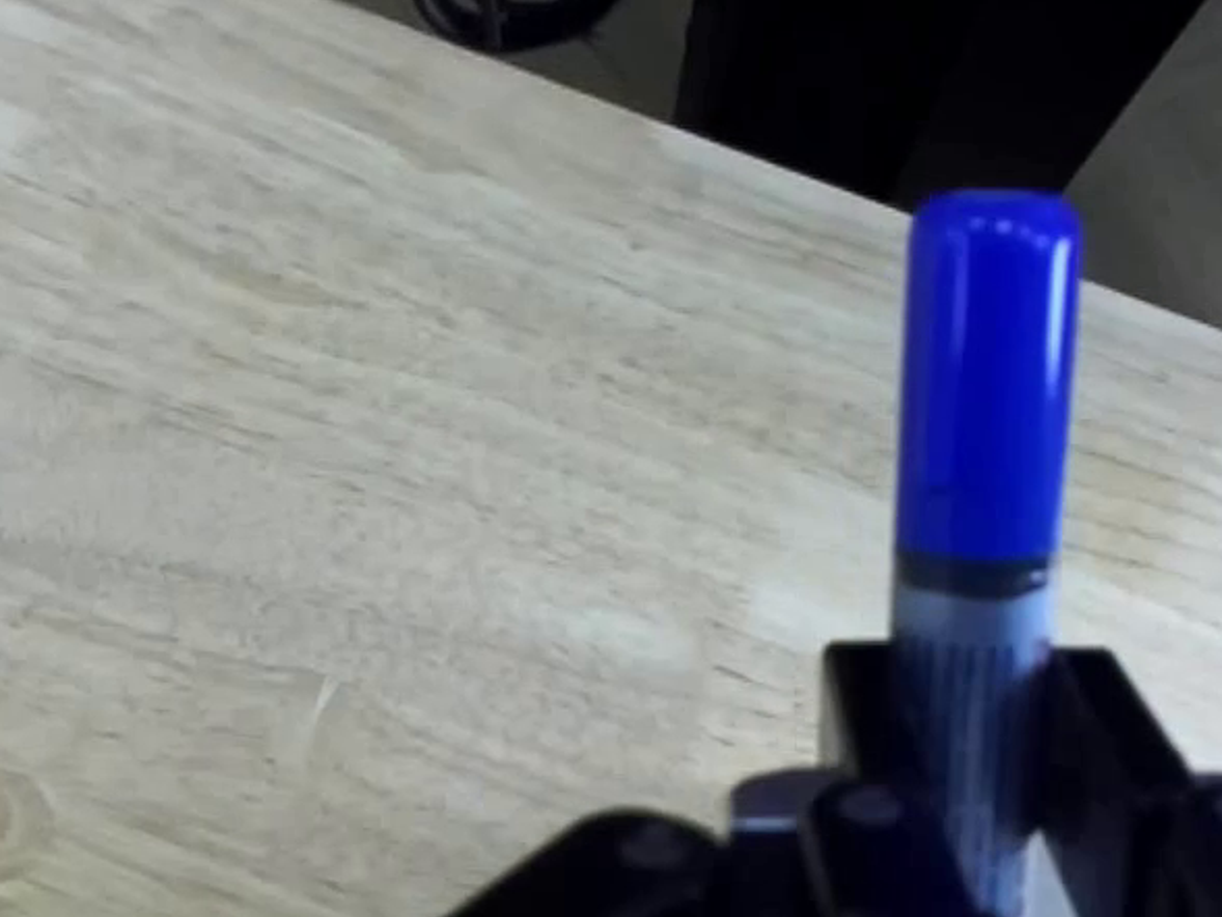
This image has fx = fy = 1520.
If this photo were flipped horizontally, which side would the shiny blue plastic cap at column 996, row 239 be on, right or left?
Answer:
left
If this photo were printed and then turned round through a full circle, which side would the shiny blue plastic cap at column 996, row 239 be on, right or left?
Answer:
right
